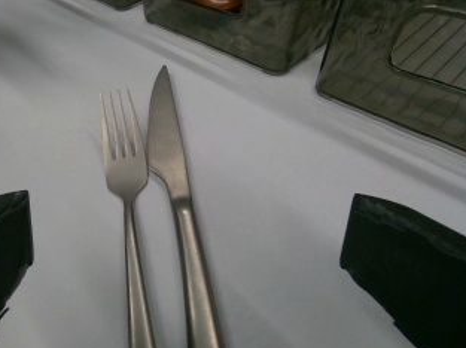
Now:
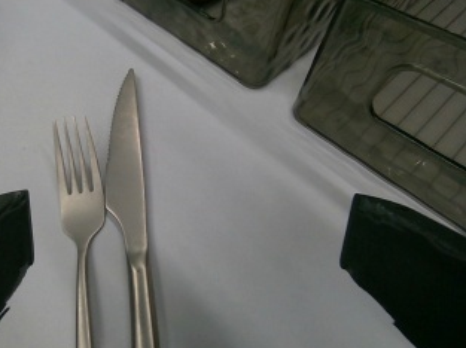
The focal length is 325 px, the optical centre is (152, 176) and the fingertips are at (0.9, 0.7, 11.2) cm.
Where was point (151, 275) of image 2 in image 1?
[196, 220]
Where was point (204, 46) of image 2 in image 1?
[228, 45]
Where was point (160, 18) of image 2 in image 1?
[186, 31]
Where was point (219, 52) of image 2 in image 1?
[242, 47]
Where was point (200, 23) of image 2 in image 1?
[223, 26]
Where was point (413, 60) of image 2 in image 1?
[424, 0]
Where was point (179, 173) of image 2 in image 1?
[215, 139]
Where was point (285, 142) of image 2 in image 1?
[312, 112]
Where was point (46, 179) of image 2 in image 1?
[91, 152]
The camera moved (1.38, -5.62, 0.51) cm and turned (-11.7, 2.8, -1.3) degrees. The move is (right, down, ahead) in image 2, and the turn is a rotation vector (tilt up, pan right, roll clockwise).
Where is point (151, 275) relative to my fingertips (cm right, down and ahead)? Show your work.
Match in image 1: (196, 220)
Lens distortion: small
With the camera's turn undone = (196, 220) rotated by (11.7, -2.8, 1.3) degrees = (179, 154)
Parallax in y = 154 − 275 = -121 px
Pixels from centre = 154 − 176 = -22 px
Depth = (focal length × move down − pixels from centre × move ahead) ÷ parallax = (325 × (-5.62) − (-22) × 0.51) ÷ (-121) = (-1826.5 − (-11.22)) ÷ (-121) = -1815.28 ÷ (-121) = 15.0 cm
Right of the camera = (x − centre x) × depth ÷ focal length = (151 − 152) × 15.0 ÷ 325 = 0.0 cm
Down from the camera = (y − centre y) × depth ÷ focal length = (275 − 176) × 15.0 ÷ 325 = 4.6 cm
From the fingertips = (right, down, depth) − fingertips = (0.0, 4.6, 15.0) − (0.9, 0.7, 11.2) = (-0.9, 3.9, 3.8) cm
Is that point where the fingertips would close? no
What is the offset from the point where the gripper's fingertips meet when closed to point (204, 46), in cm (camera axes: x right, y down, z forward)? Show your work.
Match in image 1: (228, 45)
Lens distortion: small
With the camera's turn undone = (228, 45) rotated by (11.7, -2.8, 1.3) degrees = (223, -36)
Parallax in y = -36 − 46 = -82 px
Pixels from centre = -36 − 176 = -212 px
Depth = (focal length × move down − pixels from centre × move ahead) ÷ parallax = (325 × (-5.62) − (-212) × 0.51) ÷ (-82) = (-1826.5 − (-108.12)) ÷ (-82) = -1718.38 ÷ (-82) = 21.0 cm
Right of the camera = (x − centre x) × depth ÷ focal length = (204 − 152) × 21.0 ÷ 325 = 3.4 cm
Down from the camera = (y − centre y) × depth ÷ focal length = (46 − 176) × 21.0 ÷ 325 = -8.4 cm
From the fingertips = (right, down, depth) − fingertips = (3.4, -8.4, 21.0) − (0.9, 0.7, 11.2) = (2.5, -9.1, 9.8) cm
Is that point where the fingertips would close? no
